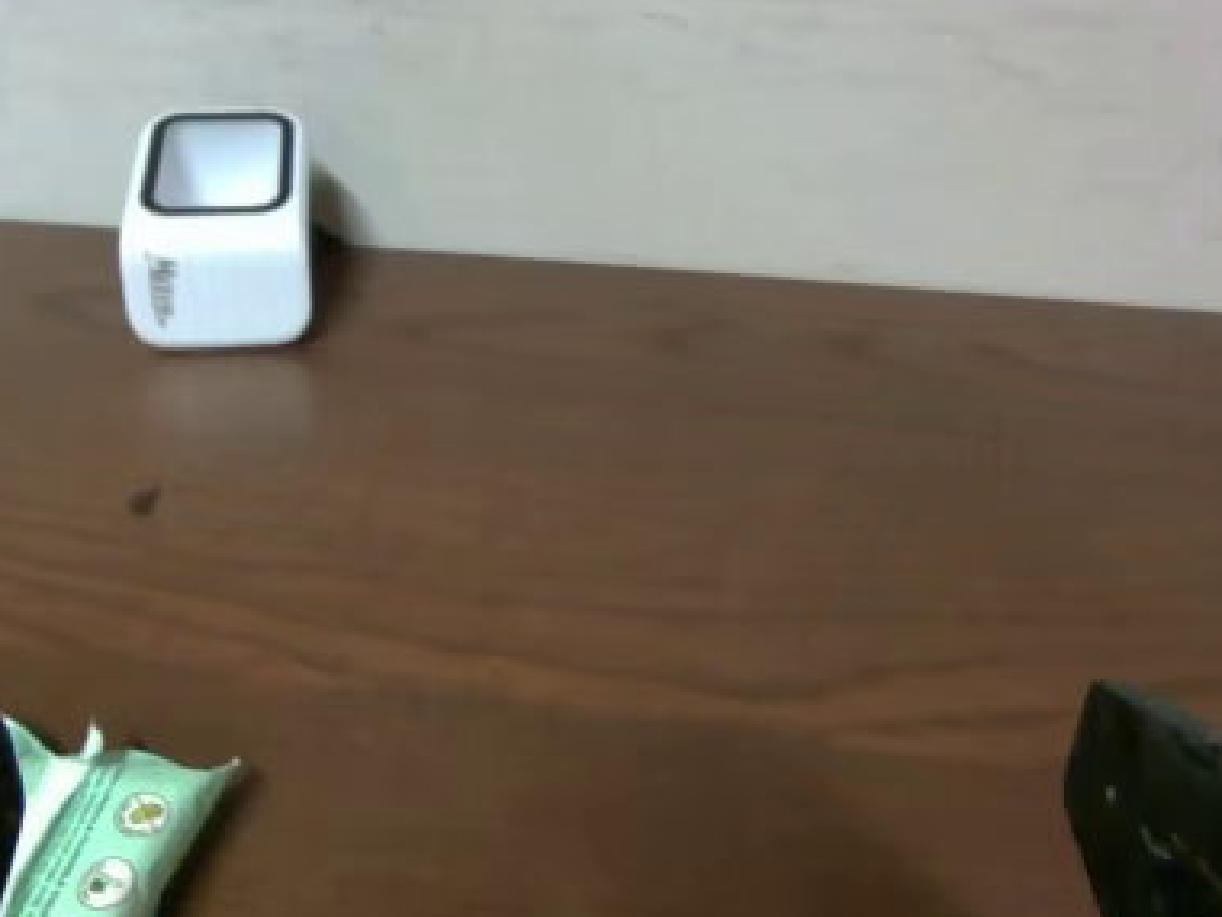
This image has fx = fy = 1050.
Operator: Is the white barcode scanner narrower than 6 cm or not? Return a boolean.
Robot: False
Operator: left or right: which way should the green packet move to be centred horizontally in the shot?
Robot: Right
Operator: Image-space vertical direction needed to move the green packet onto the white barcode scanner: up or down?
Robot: Up
